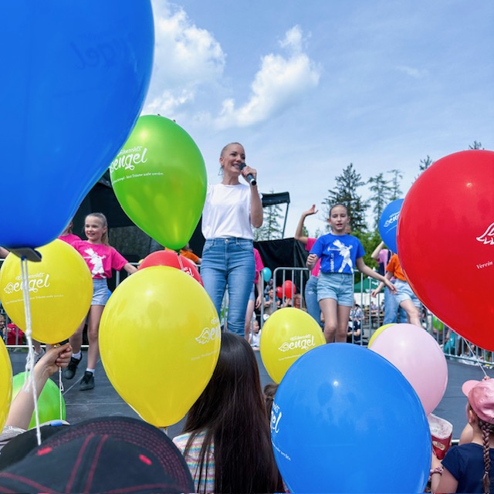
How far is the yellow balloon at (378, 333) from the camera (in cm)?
281.2
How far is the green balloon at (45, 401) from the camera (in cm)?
210.4
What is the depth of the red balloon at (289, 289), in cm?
838.3
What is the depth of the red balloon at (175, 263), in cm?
255.9
